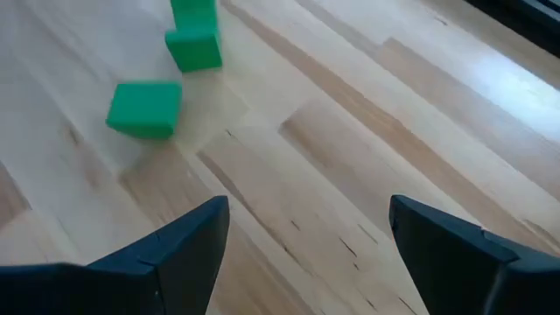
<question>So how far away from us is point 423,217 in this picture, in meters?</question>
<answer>It's roughly 0.084 m from the lens.</answer>
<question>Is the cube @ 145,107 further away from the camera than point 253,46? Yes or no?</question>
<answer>no</answer>
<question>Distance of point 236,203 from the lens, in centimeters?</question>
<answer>Roughly 16.4 cm.</answer>
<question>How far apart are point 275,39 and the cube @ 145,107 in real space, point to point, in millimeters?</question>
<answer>It comes to 102 mm.</answer>
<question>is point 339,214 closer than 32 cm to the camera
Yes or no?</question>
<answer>yes</answer>
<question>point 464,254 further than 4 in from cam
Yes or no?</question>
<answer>no</answer>
